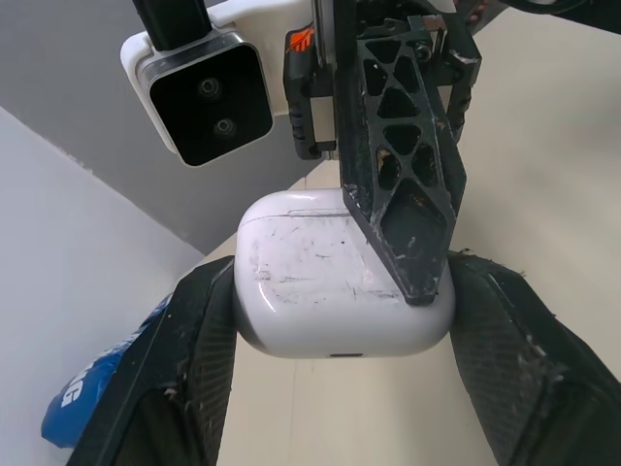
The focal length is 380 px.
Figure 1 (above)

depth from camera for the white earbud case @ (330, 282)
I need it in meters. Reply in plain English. It's 0.083 meters away.
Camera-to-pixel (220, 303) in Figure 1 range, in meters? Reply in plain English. Roughly 0.081 meters from the viewpoint.
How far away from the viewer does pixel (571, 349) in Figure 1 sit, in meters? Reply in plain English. It's 0.061 meters away.
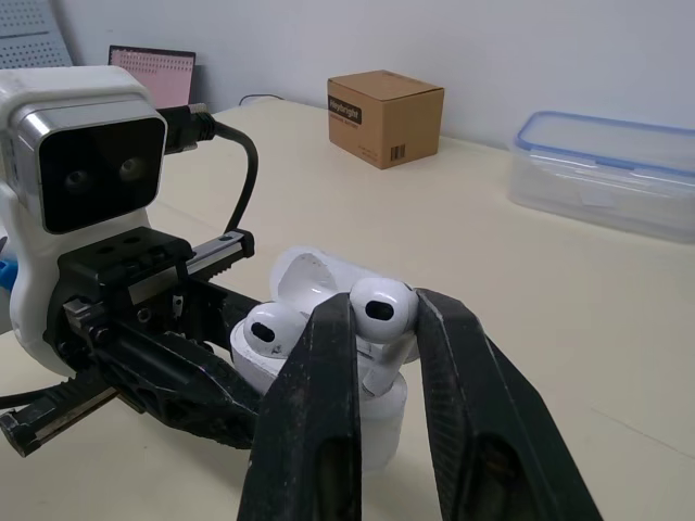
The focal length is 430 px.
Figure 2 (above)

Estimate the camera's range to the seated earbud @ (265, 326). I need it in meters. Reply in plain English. I'd estimate 0.105 meters.
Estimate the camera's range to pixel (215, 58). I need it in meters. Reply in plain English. That's 0.909 meters.
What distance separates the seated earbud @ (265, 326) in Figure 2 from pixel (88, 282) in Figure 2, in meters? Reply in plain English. I'd say 0.069 meters.
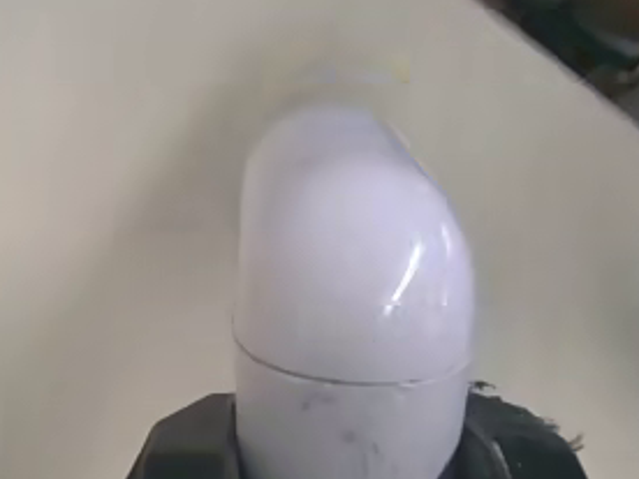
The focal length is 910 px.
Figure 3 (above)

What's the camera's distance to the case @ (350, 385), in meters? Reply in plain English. It's 0.070 meters away.
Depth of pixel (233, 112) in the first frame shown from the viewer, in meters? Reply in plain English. The camera is 0.146 meters from pixel (233, 112) in the first frame shown.
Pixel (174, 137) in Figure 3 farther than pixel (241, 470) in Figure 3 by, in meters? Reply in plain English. It's 0.213 meters farther away.
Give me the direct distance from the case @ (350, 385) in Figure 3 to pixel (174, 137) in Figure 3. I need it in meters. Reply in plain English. The distance is about 0.230 meters.
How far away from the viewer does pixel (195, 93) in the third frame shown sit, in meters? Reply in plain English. Looks like 0.319 meters.
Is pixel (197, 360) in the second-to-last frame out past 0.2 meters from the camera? no
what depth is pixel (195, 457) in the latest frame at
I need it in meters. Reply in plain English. Close to 0.075 meters.
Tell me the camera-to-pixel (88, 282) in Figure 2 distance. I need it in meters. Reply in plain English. Its depth is about 0.133 meters.
